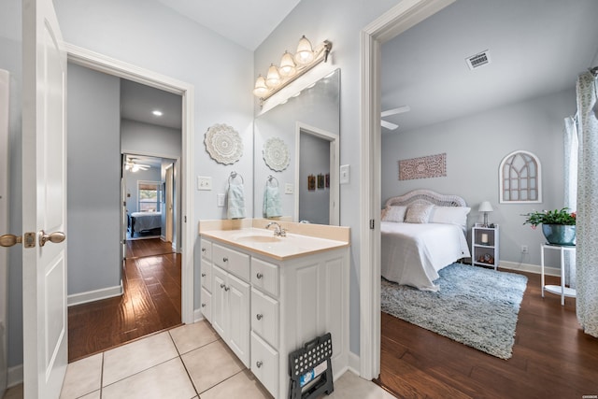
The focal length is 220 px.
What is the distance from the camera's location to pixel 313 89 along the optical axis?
70.1 inches

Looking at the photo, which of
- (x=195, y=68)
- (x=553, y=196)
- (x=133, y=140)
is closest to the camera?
(x=195, y=68)

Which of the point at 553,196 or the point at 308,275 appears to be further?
the point at 553,196

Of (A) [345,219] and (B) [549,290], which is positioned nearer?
(A) [345,219]

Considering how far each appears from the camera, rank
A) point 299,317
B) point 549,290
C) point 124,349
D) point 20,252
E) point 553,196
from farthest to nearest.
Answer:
point 553,196 > point 549,290 > point 124,349 > point 20,252 > point 299,317

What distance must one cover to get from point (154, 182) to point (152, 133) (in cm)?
512

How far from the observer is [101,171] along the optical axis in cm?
256

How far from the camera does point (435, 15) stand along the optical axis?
1956mm

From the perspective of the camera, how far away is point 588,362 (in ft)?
4.94

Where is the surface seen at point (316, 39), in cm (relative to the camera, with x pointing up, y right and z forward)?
(124, 13, 173)

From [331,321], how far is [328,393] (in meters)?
0.35

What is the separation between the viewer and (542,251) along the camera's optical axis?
255 cm

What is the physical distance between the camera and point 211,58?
7.15 feet

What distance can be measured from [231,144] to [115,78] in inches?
66.5

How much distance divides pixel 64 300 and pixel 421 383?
7.22 feet

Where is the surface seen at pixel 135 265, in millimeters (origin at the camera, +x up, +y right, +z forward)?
(-1141, -2803, 3842)

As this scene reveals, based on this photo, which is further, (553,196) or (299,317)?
(553,196)

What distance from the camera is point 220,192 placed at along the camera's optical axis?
7.27 feet

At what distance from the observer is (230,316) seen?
4.91 feet

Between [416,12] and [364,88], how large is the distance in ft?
1.38

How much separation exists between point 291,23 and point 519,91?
11.7ft

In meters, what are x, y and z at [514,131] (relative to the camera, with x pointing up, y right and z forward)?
(1.12, 3.54, 3.67)

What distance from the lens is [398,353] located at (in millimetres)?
1602
